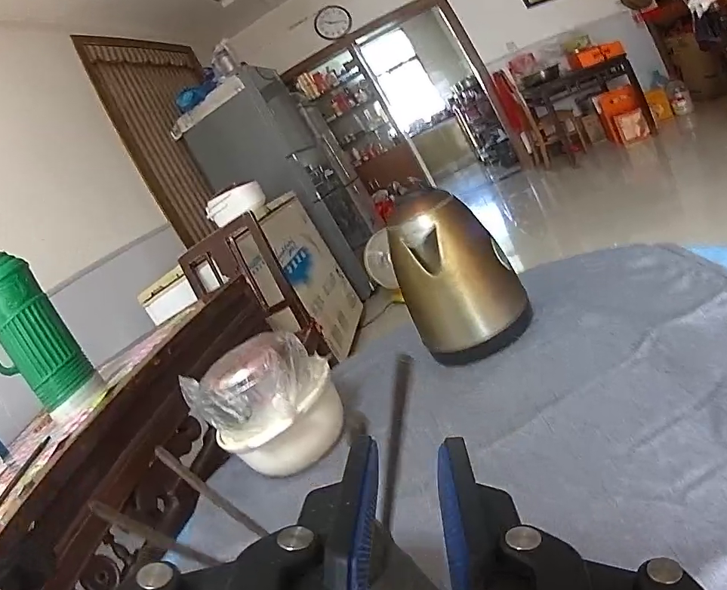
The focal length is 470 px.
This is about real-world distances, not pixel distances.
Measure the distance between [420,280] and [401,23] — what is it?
444.8 cm

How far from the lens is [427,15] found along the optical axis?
4.045 m

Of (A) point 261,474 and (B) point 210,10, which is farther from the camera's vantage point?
(B) point 210,10

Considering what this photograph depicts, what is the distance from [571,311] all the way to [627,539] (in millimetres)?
353

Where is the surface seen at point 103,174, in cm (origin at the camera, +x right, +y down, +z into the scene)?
(-140.3, -66.2, 216.4)

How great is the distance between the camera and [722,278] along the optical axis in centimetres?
42.0

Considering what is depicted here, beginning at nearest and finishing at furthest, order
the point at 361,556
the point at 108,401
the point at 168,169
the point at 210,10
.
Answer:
the point at 361,556 < the point at 108,401 < the point at 168,169 < the point at 210,10

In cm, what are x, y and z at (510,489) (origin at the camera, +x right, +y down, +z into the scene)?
(12.6, 16.7, 36.2)

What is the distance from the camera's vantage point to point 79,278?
1.783 meters

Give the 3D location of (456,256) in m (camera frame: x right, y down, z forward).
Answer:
(0.110, -0.046, 0.548)

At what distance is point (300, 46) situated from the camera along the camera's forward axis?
422.3 centimetres

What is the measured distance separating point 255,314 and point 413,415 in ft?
1.972

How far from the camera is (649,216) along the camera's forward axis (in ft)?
6.630

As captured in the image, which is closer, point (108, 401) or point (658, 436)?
point (658, 436)

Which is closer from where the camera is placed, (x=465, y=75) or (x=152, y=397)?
(x=152, y=397)

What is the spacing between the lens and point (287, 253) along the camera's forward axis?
2304mm

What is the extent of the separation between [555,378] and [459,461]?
40.5 cm

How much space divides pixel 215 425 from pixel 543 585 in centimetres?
55.8

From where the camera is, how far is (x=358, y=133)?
456.1cm

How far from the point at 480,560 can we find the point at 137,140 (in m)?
3.008

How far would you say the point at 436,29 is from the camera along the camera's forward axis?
4.103m

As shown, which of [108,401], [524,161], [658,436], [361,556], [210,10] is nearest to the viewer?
[361,556]

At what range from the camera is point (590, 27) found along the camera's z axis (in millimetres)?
3645
